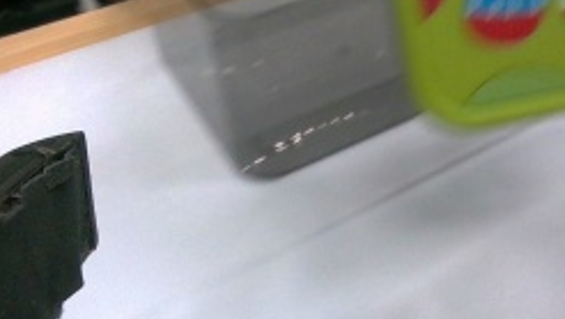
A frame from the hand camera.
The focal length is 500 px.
distance camera to pixel [118, 69]:
347 millimetres
dist the box @ [288, 33] to pixel [177, 214]:
107 millimetres
camera-to-box @ [288, 33] distance:
208 millimetres
